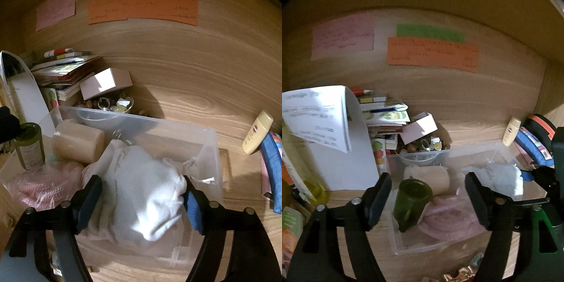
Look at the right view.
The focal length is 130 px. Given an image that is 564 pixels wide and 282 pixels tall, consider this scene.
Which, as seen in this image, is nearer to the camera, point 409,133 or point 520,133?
point 409,133

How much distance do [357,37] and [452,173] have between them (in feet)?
1.171

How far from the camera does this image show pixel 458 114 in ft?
1.109

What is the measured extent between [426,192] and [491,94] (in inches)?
12.53

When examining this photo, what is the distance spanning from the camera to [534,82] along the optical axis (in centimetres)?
31.2

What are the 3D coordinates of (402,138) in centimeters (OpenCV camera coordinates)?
(-4.0, -0.5, 25.6)

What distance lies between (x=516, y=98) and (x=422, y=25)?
35.5 centimetres

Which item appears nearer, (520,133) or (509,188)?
(509,188)

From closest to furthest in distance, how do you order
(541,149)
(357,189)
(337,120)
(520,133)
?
(337,120) → (357,189) → (541,149) → (520,133)

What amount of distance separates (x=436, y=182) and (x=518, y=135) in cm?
34.3

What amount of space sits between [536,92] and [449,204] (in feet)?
1.637

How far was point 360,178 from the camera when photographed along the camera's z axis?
0.225m

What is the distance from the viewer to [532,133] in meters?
0.344

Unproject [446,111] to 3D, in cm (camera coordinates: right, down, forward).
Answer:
(5.9, -7.4, 32.7)

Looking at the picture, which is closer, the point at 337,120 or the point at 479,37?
the point at 337,120

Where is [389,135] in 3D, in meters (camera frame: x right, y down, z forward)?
(-0.059, -0.009, 0.227)

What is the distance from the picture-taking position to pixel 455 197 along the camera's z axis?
0.186 m

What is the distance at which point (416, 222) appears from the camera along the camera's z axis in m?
0.149

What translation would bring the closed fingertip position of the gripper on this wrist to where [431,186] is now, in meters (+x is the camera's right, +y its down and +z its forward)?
(0.008, 0.040, 0.075)

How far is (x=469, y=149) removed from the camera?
0.843 ft

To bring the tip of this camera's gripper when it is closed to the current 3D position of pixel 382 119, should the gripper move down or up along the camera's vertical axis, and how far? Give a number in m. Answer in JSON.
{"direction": "up", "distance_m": 0.067}

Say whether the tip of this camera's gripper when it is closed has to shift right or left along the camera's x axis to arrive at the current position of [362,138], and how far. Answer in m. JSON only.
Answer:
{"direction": "left", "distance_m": 0.092}

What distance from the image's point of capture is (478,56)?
0.251 metres

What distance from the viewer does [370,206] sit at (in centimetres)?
7.2

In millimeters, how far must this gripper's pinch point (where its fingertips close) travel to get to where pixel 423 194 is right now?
30

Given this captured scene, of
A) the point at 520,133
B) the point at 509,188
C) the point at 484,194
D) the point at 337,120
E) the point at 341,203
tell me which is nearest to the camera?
the point at 484,194

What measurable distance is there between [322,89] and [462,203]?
0.693ft
